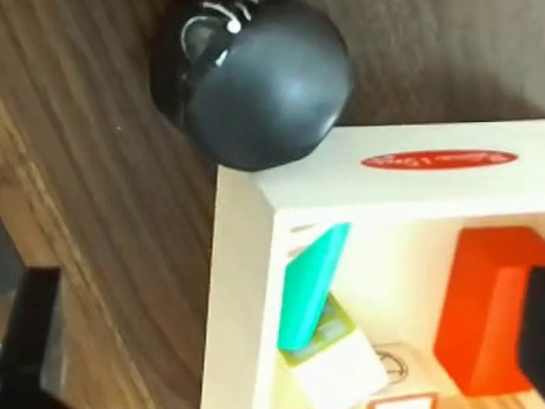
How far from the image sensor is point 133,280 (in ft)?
1.031

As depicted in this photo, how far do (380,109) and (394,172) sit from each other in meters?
0.046

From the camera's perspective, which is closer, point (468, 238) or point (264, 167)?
point (264, 167)

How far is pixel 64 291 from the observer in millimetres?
307

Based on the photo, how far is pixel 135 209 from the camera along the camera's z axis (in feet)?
0.985

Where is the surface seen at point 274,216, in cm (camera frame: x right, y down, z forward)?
(0.0, 0.3, 24.0)

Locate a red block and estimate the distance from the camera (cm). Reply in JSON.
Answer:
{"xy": [477, 308], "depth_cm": 33.7}

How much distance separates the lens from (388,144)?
0.977ft

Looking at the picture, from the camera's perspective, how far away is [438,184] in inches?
10.57

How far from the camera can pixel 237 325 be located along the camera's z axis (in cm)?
28.4

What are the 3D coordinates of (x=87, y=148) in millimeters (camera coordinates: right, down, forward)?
(-63, -19, 284)

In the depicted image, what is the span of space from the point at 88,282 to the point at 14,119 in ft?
0.232

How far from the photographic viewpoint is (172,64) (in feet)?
0.778

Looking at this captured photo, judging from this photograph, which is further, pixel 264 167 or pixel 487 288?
pixel 487 288

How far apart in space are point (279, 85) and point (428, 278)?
5.69 inches

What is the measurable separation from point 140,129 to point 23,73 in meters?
0.044

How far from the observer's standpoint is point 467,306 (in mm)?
343
